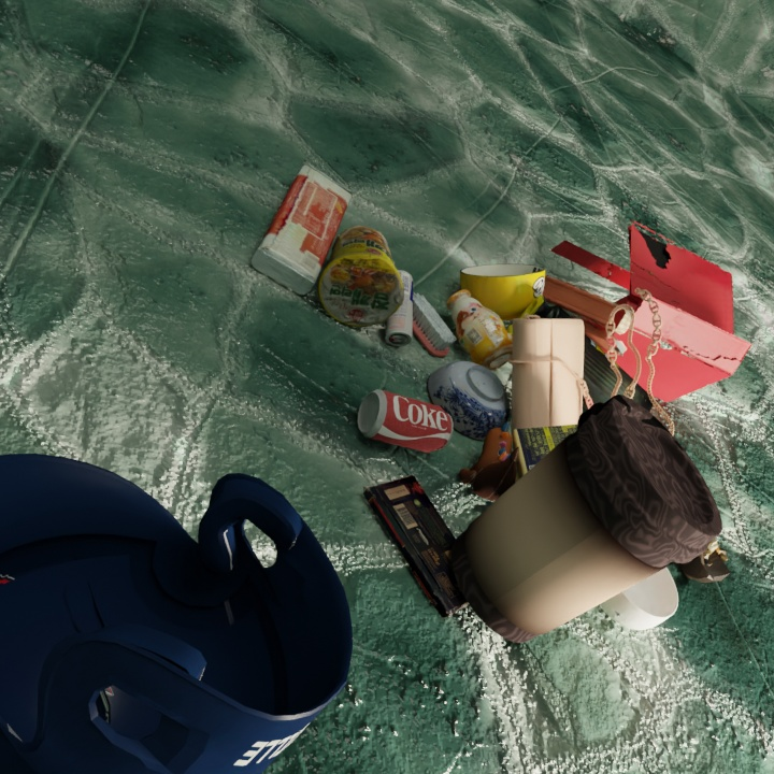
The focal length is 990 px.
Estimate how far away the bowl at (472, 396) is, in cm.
120.0
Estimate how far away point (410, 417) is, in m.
1.051
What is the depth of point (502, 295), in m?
1.319
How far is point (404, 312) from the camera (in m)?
1.196
